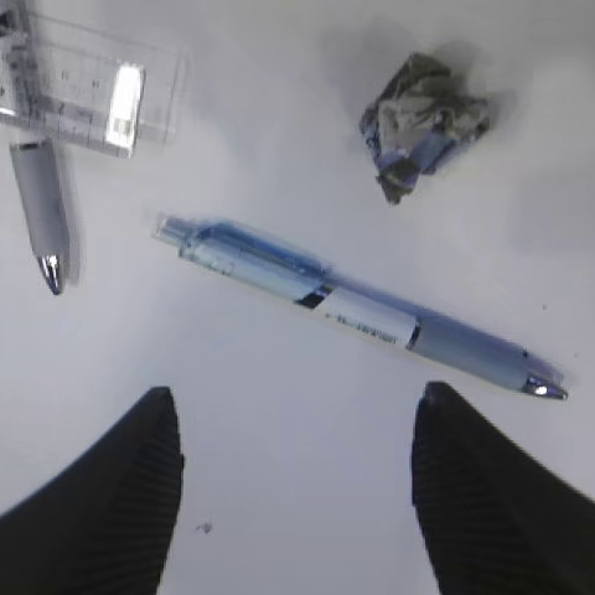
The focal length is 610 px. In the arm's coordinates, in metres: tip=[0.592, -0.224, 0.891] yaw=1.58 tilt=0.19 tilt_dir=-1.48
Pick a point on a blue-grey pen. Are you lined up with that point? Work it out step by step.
Blue-grey pen: pixel (222, 247)
Spot straight below the gripper: (339, 233)
Gap right in the picture ≈ -0.039 m
Gap up in the picture ≈ -0.005 m
Picture right, in the arm's axes = (cos(yaw), sin(yaw)) = (cos(1.58), sin(1.58)) = (-0.009, 1.000)
Picture up, in the arm's axes = (-sin(yaw), cos(yaw)) = (-1.000, -0.009)
Move = gap right · picture right + gap up · picture up = -0.039 · (-0.009, 1.000) + (-0.005) · (-1.000, -0.009) = (0.005, -0.039) m
Target = tip + move = (0.592, -0.224) + (0.005, -0.039) = (0.597, -0.263) m
Length of the move = √(0.005² + (-0.039)²) = 0.039 m
Lined up (within 0.02 m)? 0.039 ≥ 0.02, so no
